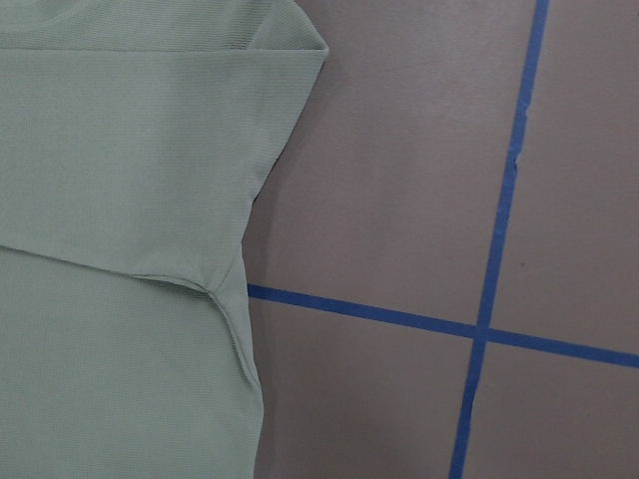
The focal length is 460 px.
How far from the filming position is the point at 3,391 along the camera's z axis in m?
0.350

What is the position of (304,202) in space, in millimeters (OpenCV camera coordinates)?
(-13, -28, 358)

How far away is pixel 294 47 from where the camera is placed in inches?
14.16

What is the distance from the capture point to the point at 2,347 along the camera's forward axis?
35.2 centimetres

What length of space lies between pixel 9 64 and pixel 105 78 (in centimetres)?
7.9

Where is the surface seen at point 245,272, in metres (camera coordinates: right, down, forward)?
(-0.059, 0.027, 0.357)

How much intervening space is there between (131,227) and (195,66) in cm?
13.6

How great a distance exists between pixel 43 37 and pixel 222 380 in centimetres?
30.7

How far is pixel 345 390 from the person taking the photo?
1.150 feet

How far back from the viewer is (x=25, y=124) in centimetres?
36.3

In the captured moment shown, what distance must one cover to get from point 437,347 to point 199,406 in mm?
186

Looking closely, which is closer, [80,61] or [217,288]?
[217,288]

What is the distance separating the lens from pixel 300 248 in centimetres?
35.7

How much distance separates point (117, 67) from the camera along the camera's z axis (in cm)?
36.4

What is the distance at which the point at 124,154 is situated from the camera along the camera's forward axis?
359 mm

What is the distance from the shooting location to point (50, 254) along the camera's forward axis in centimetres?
35.6

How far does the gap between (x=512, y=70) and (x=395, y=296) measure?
197 millimetres

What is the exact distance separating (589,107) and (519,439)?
25.9 centimetres

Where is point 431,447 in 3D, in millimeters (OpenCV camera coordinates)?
(84, 158, 347)
